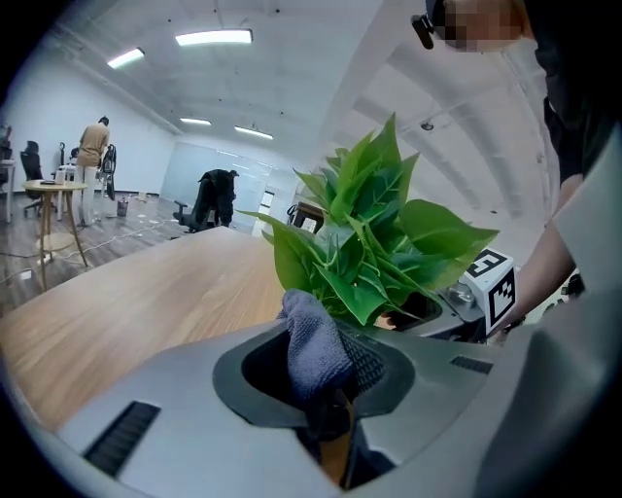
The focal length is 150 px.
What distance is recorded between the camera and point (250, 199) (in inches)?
185.40

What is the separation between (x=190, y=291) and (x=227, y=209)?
194.6 centimetres

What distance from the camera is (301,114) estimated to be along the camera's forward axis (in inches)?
120.87

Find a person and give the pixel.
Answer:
(94, 147)

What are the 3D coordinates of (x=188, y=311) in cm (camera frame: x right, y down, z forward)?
(-19.2, 9.9, 17.9)

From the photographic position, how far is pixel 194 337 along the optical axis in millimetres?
149

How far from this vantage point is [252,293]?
0.301 metres

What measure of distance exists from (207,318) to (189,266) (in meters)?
0.169

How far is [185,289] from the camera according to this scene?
0.218m

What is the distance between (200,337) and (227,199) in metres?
1.988

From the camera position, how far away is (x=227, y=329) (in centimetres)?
18.9

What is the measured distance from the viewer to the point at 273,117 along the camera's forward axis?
3327 millimetres

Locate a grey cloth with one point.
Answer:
(317,339)

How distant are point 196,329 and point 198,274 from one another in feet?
0.506

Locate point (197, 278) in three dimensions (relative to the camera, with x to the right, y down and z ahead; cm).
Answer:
(-24.0, 6.4, 26.4)

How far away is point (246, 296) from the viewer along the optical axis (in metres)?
0.283
